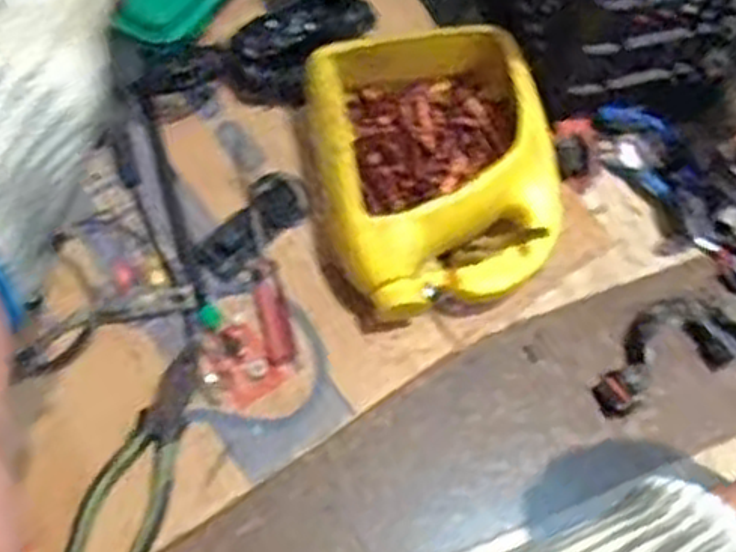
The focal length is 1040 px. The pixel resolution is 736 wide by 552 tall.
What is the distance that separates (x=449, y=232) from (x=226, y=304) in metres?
0.186

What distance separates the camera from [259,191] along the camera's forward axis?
851 millimetres

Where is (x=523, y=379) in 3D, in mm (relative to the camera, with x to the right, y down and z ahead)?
(125, 84, 831)

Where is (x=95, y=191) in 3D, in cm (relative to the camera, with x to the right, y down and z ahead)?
(-22.4, -6.9, 86.1)

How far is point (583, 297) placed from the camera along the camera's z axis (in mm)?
871

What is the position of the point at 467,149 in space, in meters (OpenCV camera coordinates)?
(0.083, -0.106, 0.865)

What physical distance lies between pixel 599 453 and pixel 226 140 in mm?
407

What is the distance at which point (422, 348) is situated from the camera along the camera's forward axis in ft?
2.706

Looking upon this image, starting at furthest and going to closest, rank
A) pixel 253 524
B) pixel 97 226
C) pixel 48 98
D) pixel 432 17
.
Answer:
pixel 432 17 > pixel 97 226 > pixel 253 524 > pixel 48 98

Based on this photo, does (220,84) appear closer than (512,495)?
No

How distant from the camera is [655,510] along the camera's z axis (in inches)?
9.62

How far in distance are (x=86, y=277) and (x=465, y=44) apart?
35.6cm

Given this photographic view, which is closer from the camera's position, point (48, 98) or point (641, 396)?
point (48, 98)

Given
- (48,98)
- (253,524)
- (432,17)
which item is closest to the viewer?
(48,98)

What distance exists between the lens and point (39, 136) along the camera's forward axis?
275 mm

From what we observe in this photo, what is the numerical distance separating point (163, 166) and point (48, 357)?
0.623 ft

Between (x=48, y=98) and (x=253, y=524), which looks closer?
(x=48, y=98)

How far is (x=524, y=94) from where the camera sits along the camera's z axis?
81.7cm

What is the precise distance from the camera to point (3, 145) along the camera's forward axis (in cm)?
26.7

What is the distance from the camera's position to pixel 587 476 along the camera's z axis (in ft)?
2.660

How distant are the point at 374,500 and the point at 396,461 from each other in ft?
0.113

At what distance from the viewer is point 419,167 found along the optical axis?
861 millimetres

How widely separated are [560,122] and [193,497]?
0.425 m
